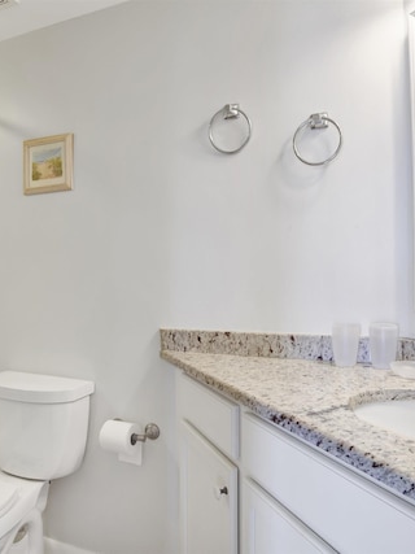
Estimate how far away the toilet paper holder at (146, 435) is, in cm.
141.1
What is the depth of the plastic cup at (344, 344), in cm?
113.7
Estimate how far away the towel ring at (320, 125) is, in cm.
120.7
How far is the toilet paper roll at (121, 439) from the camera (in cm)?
139.6
